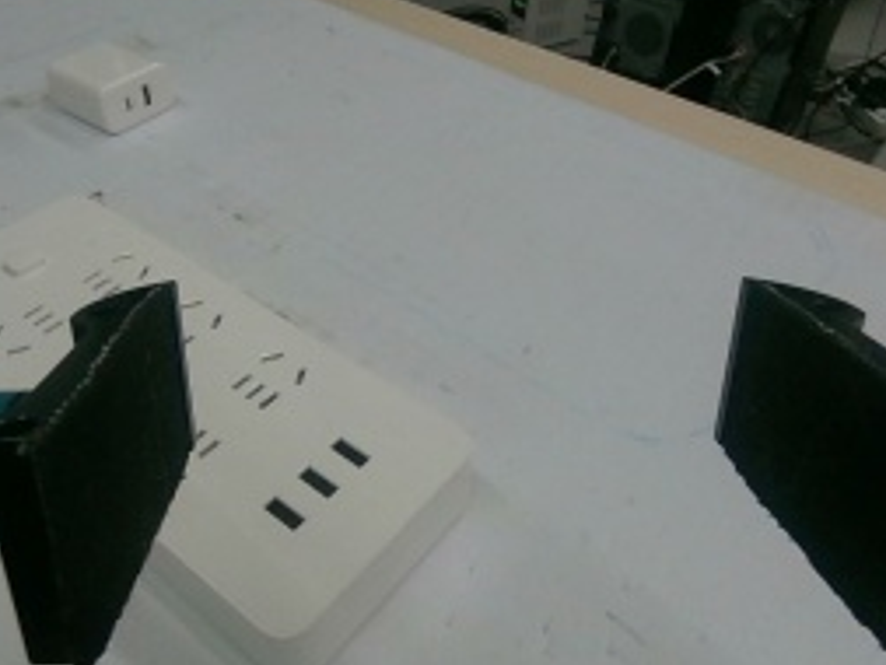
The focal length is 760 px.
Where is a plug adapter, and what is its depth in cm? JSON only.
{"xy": [110, 85], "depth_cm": 40.1}
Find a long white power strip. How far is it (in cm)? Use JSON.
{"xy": [316, 505], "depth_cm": 21.8}
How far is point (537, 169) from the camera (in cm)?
39.3
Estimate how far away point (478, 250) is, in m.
0.35
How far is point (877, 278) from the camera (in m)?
0.34
